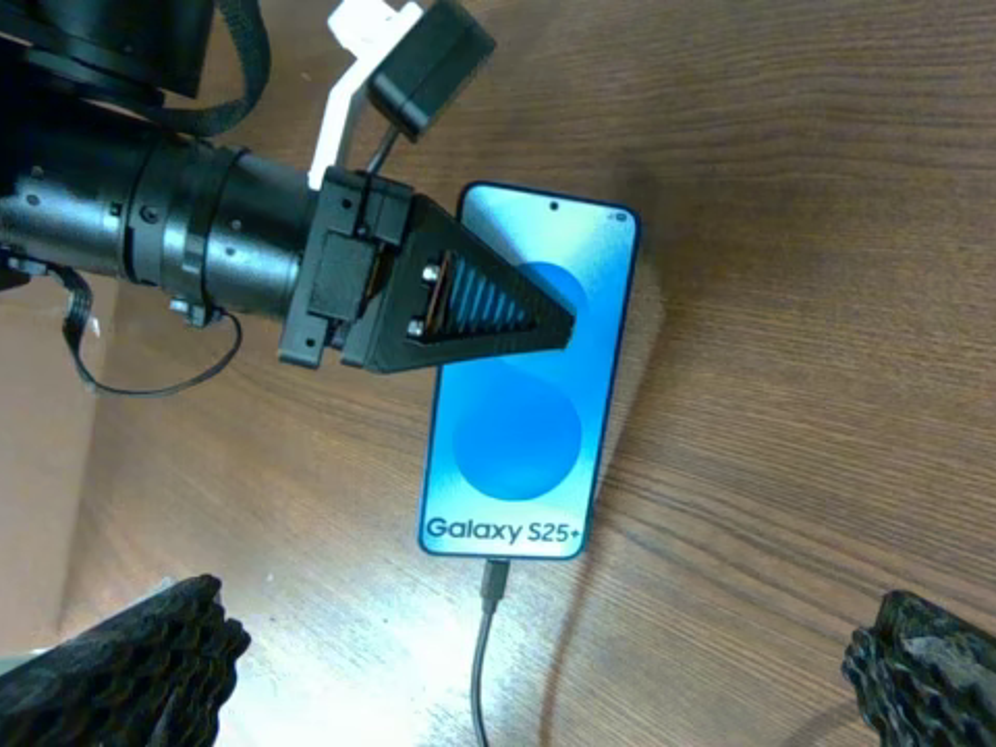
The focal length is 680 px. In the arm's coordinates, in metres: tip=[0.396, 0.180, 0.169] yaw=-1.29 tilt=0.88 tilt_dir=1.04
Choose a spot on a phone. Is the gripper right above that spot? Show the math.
Phone: at (521, 411)
Going straight down, the gripper lands at: (890, 541)
Offset right in the picture ≈ -0.131 m
Offset up in the picture ≈ 0.049 m
Picture right, in the arm's axes = (cos(yaw), sin(yaw)) = (cos(-1.29), sin(-1.29)) = (0.277, -0.961)
Picture up, in the arm's axes = (-sin(yaw), cos(yaw)) = (0.961, 0.277)
Move = offset right × picture right + offset up × picture up = -0.131 × (0.277, -0.961) + 0.049 × (0.961, 0.277) = (0.011, 0.139) m
Target = tip + move = (0.396, 0.180) + (0.011, 0.139) = (0.407, 0.319) m
Distance to move = √(0.011² + 0.139²) = 0.139 m
Lined up (within 0.02 m)? 0.139 ≥ 0.02, so no
